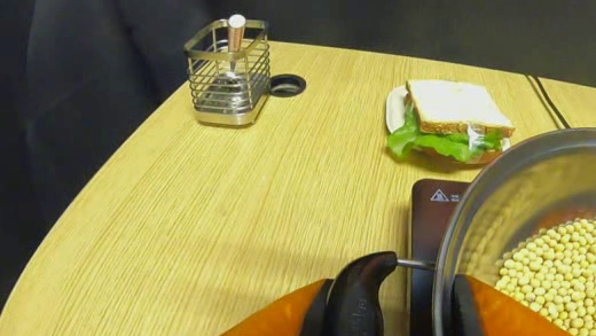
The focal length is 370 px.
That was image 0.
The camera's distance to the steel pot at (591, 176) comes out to eighteen centimetres.
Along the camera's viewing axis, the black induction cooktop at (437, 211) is twenty-four centimetres out.
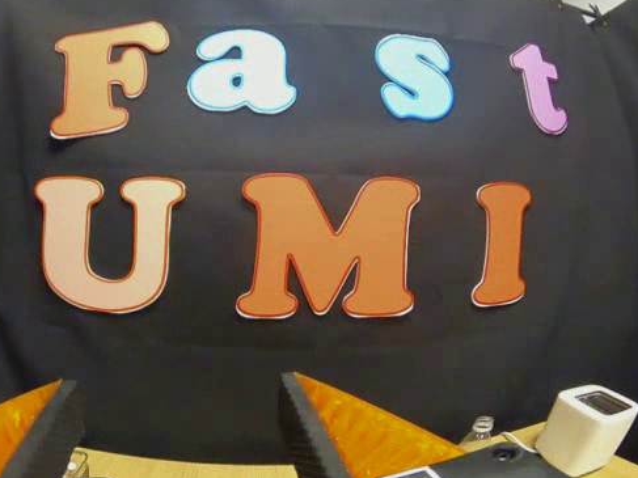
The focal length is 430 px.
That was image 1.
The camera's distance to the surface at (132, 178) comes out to eighty centimetres.
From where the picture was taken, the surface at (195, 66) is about eighty-four centimetres away.
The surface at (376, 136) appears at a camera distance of eighty-nine centimetres.
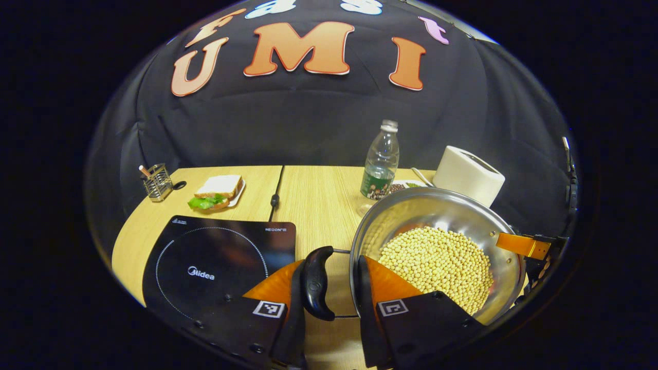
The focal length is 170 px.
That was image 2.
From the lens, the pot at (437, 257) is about seventeen centimetres away.
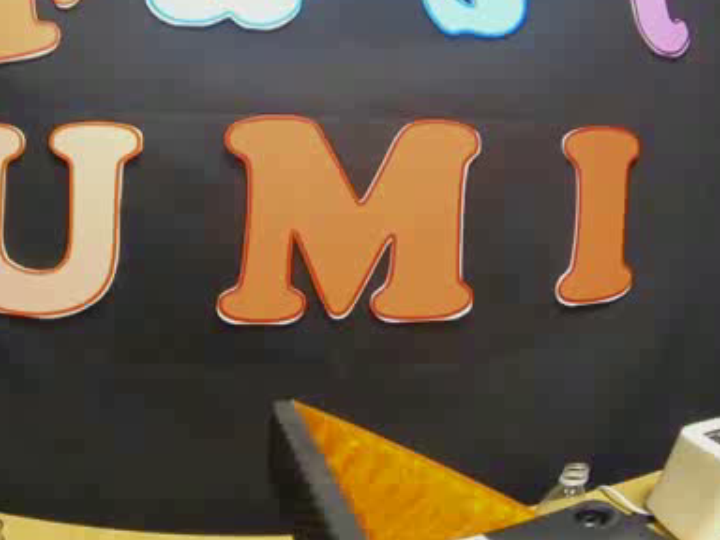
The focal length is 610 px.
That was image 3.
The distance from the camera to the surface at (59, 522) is eighty centimetres.
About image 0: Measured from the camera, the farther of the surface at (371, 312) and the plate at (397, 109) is the plate at (397, 109).
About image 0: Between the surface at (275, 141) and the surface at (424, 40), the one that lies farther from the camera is the surface at (424, 40).
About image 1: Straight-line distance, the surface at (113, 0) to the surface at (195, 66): thirty-five centimetres.
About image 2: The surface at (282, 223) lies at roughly twenty-five centimetres from the camera.
